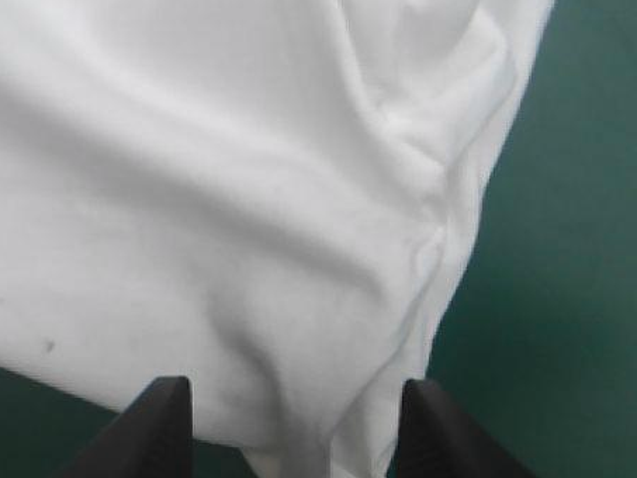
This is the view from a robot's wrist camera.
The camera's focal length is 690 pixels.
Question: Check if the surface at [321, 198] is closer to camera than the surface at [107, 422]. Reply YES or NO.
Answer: YES.

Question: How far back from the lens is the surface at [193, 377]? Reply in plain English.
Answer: 16.1 cm or so.

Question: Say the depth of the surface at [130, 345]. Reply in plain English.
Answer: Its depth is about 16.4 cm.

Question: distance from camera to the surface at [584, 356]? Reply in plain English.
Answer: 15.7 cm, roughly.

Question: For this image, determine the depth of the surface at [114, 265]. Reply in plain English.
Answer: It's roughly 16.3 cm from the lens.

